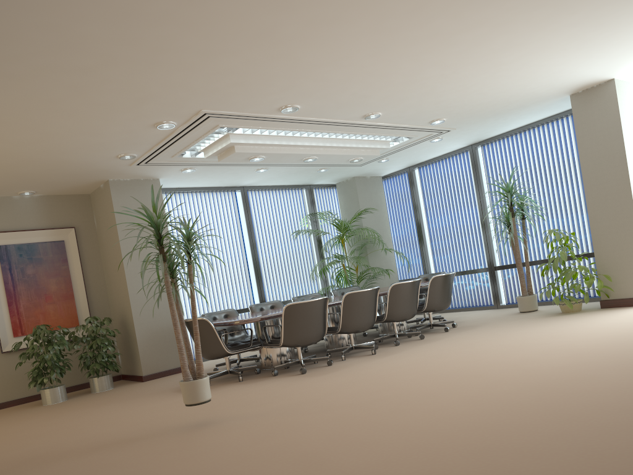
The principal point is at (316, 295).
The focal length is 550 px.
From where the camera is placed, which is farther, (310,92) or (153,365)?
(153,365)

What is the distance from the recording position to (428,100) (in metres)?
6.80

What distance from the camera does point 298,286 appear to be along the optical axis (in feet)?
36.2

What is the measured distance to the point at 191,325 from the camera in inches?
261

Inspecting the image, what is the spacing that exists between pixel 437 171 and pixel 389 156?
1.49m

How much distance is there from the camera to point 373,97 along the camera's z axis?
6.31 metres

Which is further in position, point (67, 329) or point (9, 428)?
point (67, 329)

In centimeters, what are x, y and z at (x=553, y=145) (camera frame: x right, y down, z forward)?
(387, -245, 890)

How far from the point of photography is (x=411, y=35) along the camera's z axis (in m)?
4.79

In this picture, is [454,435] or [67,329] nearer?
[454,435]

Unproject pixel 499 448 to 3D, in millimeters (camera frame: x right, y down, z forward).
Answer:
(980, 822, 2926)

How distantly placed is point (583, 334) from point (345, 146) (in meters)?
4.19

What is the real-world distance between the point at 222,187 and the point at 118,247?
256cm

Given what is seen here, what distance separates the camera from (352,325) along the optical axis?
6.91 m

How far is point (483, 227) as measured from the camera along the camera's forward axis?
10.0 m

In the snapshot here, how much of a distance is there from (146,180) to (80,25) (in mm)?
4775

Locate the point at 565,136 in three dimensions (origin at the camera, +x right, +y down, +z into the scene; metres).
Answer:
(4.02, -2.55, 8.78)

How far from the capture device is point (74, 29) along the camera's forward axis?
12.4 ft

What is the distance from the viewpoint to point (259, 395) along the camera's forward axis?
5.55m

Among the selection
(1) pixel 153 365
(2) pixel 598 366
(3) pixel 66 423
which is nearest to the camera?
(2) pixel 598 366

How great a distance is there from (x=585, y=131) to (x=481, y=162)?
8.25ft

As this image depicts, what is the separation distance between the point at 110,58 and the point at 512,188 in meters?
6.28

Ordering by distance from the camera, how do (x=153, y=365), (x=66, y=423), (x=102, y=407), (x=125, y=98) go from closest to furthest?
(x=125, y=98), (x=66, y=423), (x=102, y=407), (x=153, y=365)
